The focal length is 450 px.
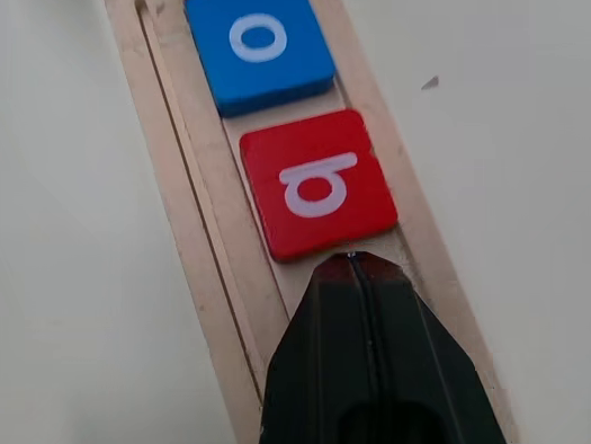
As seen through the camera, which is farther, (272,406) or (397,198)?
(397,198)

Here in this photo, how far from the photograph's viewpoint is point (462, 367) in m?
0.066

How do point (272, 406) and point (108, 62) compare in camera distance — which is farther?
point (108, 62)

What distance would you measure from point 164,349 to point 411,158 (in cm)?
8.0

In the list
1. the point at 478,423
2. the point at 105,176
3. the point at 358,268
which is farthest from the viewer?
the point at 105,176

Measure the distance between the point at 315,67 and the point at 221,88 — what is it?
2.4 cm

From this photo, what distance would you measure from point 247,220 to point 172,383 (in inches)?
1.68

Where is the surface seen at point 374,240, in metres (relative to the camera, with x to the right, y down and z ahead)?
(0.019, 0.005, 0.108)

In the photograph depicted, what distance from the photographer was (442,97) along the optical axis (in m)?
0.127

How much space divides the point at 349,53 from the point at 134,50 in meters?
0.056

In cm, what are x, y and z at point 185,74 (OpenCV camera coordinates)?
(-2.8, -3.7, 11.2)

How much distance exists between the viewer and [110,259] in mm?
111

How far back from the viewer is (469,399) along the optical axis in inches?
2.43

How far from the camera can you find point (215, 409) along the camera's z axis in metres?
0.102

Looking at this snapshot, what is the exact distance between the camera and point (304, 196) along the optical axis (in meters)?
0.103

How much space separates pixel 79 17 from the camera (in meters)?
0.128

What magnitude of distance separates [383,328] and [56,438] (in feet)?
0.275

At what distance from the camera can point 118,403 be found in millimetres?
104

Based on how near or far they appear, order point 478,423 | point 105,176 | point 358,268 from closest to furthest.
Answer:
point 478,423
point 358,268
point 105,176

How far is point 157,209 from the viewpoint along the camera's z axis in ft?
0.383

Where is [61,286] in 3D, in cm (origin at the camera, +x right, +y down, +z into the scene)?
(-5.7, 1.6, 10.9)

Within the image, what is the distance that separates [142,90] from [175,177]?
29 mm
